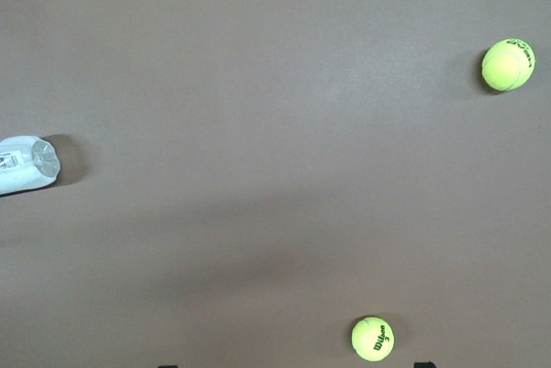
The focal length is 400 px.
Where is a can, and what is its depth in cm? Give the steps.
Pixel: (18, 163)
Opposite edges: (18, 135), (28, 189)
Span in the image = √((28 − 18)² + (189 − 135)²) = 55 px
Real span ≈ 7.6 cm
Distance from the camera = focal length × real span ÷ span in the image = 400 × 7.6 ÷ 55 = 55.3 cm
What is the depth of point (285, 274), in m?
0.652
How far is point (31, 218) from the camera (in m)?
0.629
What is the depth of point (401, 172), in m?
0.612
